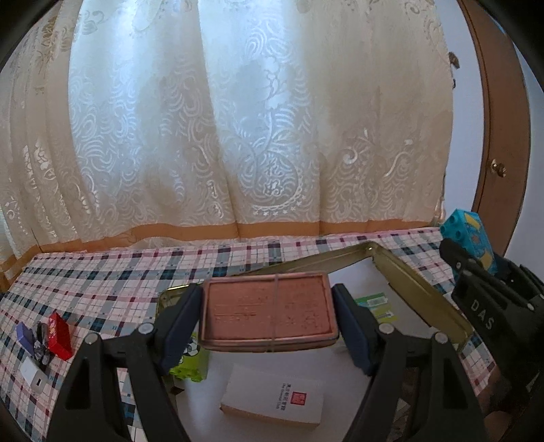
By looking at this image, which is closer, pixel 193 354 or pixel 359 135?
pixel 193 354

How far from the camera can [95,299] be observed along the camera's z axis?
0.766ft

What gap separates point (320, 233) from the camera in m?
0.38

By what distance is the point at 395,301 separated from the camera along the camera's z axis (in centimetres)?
22.5

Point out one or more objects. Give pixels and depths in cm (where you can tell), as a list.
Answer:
- plaid cloth (101,282): 26.7 cm
- red box (60,335)
- brick (471,234)
- green-and-white packet (376,304): 19.4 cm
- flat copper-coloured tin (268,310): 10.5 cm
- cream curtain (238,119): 26.7 cm

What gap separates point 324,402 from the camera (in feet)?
0.43

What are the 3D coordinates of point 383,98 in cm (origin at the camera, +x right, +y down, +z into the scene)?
(18.8, -21.6, 24.4)

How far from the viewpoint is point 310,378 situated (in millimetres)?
155

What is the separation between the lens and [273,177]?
1.037 ft

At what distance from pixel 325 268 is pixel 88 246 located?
47.8cm

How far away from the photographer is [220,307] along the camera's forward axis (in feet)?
0.35

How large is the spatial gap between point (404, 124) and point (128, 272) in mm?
539

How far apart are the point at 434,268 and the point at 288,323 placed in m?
0.34

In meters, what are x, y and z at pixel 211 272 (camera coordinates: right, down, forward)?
(-0.082, 0.059, 0.303)

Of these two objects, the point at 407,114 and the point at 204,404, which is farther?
the point at 407,114

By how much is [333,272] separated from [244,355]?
6.38 inches

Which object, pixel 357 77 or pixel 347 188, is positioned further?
pixel 347 188

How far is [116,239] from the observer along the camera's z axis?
1.120 ft
